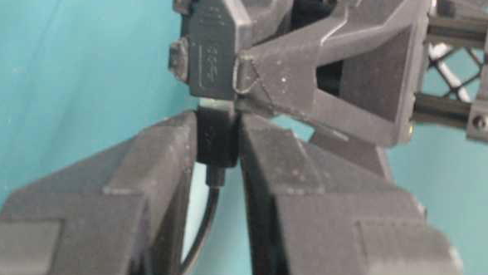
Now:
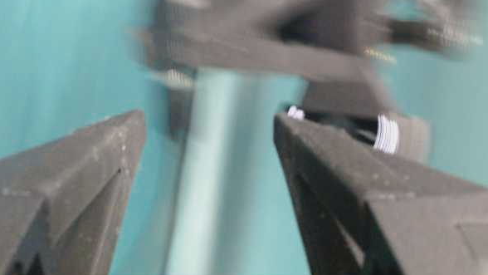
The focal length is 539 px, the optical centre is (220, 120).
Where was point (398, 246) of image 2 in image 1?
on the gripper
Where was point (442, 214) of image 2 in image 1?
on the gripper
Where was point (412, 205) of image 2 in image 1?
on the gripper
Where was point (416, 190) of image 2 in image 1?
on the gripper
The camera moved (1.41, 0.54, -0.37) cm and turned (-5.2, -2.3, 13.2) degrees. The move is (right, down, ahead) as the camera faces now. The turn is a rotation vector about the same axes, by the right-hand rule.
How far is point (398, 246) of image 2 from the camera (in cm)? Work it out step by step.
Match in image 1: it moves with the camera, so can't triangulate
Depth ~ 6.9 cm
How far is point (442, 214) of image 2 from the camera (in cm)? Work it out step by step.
Match in image 1: it moves with the camera, so can't triangulate
Depth ~ 7.6 cm
